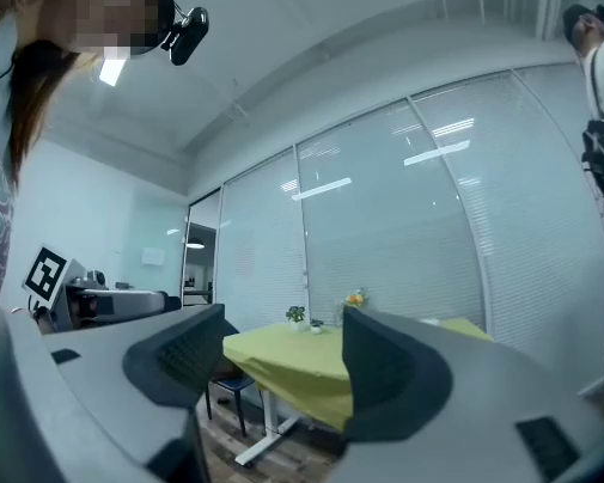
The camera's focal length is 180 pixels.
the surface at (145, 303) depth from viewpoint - 0.13 meters
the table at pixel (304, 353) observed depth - 0.71 meters
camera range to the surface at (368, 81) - 1.27 meters
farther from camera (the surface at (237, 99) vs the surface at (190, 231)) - The surface at (190, 231)
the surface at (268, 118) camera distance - 1.86 meters
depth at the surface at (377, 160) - 1.19 meters
